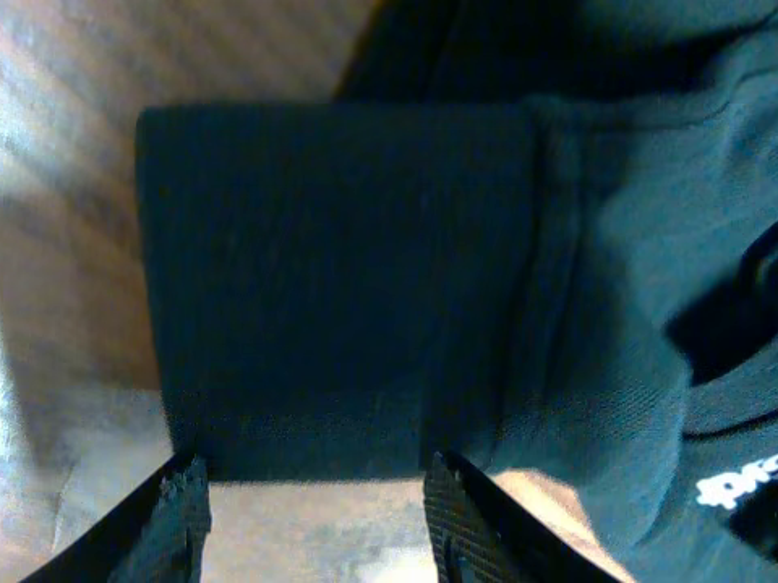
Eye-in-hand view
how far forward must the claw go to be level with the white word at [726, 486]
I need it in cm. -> 2.5
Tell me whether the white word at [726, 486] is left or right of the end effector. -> right
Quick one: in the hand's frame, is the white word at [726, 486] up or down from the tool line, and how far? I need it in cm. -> down: 2.9
